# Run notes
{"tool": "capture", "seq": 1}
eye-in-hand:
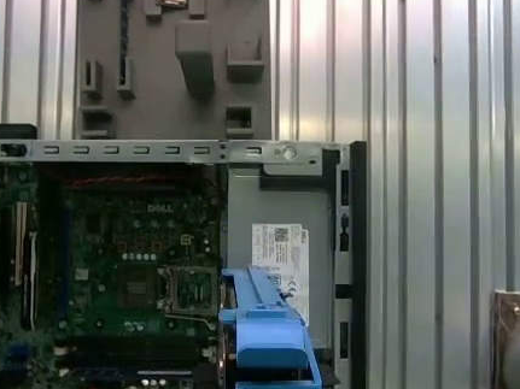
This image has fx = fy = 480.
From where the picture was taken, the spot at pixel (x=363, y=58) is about 0.542 m away.
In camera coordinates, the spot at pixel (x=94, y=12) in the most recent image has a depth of 0.515 m.
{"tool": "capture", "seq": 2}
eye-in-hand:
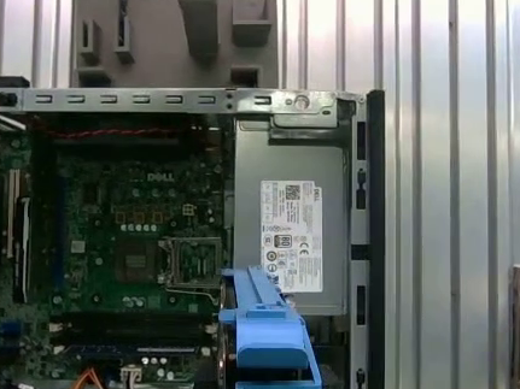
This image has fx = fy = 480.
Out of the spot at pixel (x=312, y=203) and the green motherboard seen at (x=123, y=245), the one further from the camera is the green motherboard seen at (x=123, y=245).
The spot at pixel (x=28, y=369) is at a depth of 0.449 m.
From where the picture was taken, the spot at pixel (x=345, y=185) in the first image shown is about 0.359 m away.
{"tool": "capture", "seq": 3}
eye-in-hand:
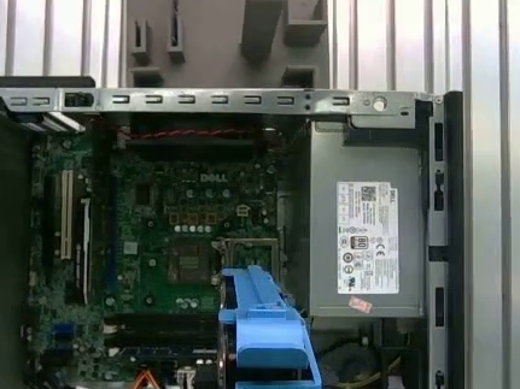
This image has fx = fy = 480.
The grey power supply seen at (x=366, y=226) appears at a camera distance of 0.337 m.
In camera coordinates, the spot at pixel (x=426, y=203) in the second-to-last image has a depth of 0.508 m.
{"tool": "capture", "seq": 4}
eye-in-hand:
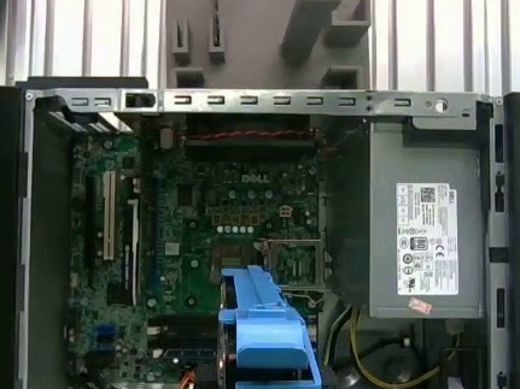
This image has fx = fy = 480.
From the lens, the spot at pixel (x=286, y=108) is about 0.321 m away.
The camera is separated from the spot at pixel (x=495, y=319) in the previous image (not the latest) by 0.503 m.
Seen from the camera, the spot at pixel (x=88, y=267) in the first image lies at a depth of 0.488 m.
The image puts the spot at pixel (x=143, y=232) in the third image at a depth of 0.464 m.
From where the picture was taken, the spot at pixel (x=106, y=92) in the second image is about 0.317 m away.
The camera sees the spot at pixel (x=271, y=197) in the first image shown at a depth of 0.364 m.
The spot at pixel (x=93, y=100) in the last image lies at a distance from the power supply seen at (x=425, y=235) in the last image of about 0.243 m.
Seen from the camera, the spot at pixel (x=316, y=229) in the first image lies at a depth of 0.365 m.
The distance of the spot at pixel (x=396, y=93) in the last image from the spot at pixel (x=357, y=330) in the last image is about 0.251 m.
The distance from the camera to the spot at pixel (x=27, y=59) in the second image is 0.488 m.
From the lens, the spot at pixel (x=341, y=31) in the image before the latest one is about 0.510 m away.
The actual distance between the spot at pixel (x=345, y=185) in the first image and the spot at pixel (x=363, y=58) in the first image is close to 0.239 m.
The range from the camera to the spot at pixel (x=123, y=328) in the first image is 0.486 m.
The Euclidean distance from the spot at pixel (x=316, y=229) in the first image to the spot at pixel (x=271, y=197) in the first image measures 0.042 m.
